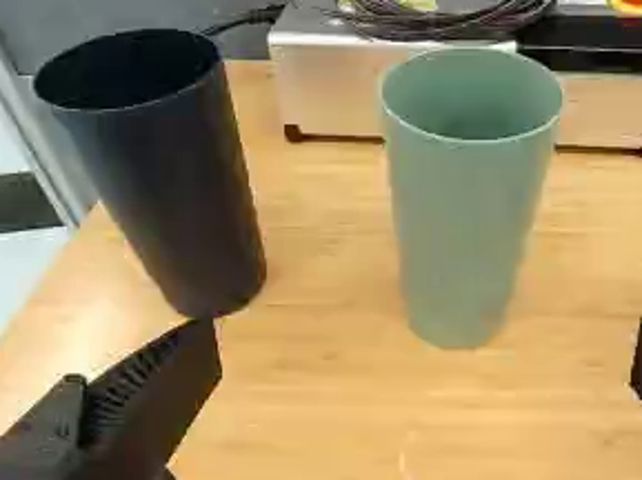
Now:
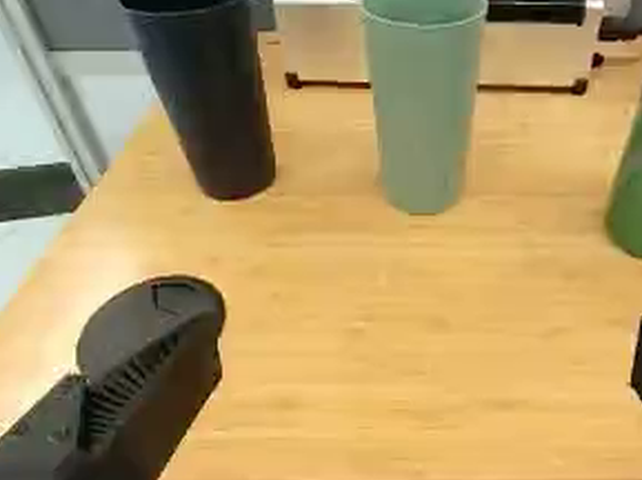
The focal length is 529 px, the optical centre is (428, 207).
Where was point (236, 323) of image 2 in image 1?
out of view
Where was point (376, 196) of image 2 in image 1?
[396, 316]
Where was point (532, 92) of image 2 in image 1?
[585, 153]
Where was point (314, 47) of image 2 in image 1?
[319, 92]
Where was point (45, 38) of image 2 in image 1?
[13, 61]
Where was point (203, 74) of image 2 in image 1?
[155, 180]
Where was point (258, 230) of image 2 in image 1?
[239, 368]
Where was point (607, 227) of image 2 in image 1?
out of view
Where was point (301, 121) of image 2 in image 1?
[301, 189]
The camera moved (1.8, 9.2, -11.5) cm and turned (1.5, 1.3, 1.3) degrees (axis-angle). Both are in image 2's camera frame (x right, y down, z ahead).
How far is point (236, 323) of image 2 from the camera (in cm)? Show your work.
Match in image 1: out of view, so can't triangulate
Depth ≈ 36.5 cm
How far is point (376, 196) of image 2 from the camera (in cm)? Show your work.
Match in image 1: (396, 316)
Lens distortion: small
Without the rotation = (396, 316) rotated by (-1.5, -1.3, -1.3) degrees = (386, 332)
Shift in y = 332 - 196 = 136 px
Pixels from centre = 332 - 207 = 125 px
Depth = (focal length × move down - pixels from centre × move ahead) / shift = (529 × 9.2 - 125 × (-11.5)) / 136 = (4866.8 - (-1437.5)) / 136 = 6304.3 / 136 = 46.4 cm
